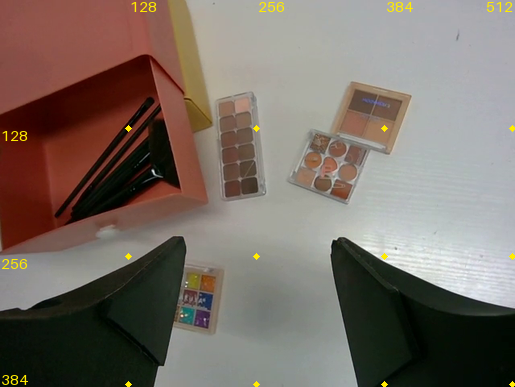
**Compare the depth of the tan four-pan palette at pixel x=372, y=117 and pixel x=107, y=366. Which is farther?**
tan four-pan palette at pixel x=372, y=117

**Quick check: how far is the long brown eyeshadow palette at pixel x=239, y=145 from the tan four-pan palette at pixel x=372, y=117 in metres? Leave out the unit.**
0.155

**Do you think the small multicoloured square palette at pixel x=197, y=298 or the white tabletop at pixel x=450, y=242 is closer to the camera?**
white tabletop

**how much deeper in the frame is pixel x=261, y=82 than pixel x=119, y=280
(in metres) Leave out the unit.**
0.304

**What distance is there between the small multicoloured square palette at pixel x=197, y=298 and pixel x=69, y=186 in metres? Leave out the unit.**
0.187

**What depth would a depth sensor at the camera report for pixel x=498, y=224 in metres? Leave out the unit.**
0.302

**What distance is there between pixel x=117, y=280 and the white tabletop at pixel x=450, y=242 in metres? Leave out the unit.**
0.314

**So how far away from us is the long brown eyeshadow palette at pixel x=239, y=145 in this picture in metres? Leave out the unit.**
0.382

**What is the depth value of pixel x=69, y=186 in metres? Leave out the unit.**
0.344

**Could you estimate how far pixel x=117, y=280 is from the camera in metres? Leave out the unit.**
0.092

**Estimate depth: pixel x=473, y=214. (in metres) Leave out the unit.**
0.309

